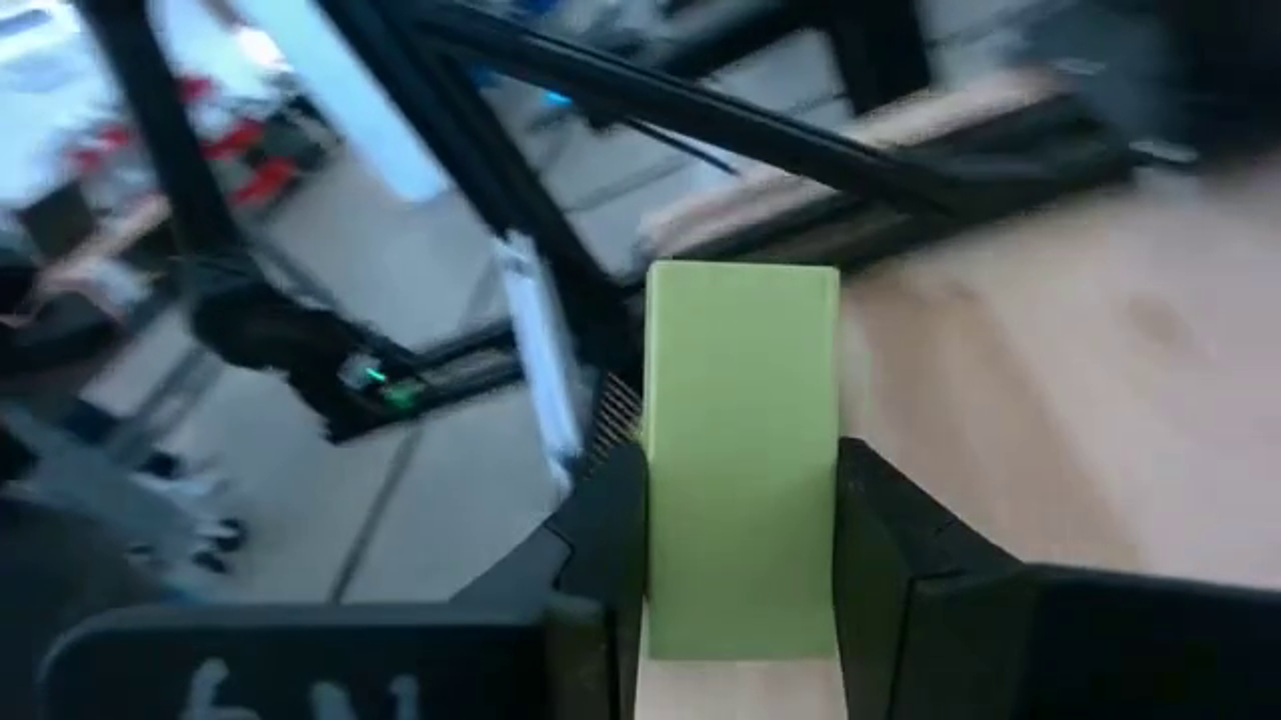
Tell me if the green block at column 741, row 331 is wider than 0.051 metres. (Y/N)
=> N
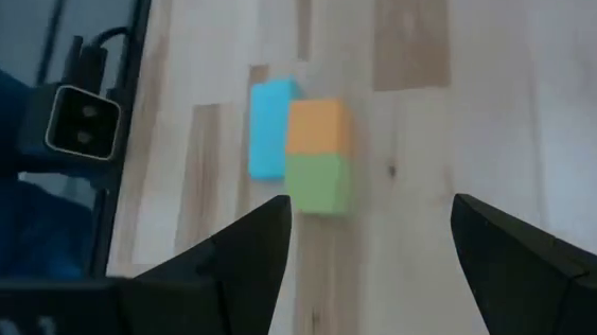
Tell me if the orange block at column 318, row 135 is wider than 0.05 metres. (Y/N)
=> N
